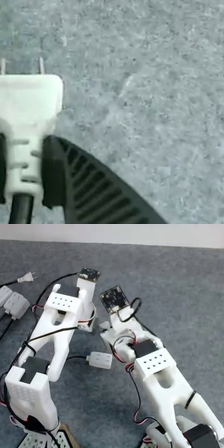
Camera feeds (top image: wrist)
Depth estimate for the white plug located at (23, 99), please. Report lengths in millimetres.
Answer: Approximately 129 mm.
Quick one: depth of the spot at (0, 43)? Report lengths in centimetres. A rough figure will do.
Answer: 24 cm or so.
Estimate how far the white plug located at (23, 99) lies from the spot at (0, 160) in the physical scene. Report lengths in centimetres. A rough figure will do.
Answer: About 2 cm.
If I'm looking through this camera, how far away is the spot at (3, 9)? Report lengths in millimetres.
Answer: The spot at (3, 9) sits about 242 mm away.
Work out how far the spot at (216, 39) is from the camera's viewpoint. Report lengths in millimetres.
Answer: I'd estimate 259 mm.
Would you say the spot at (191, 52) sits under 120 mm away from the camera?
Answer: Nope
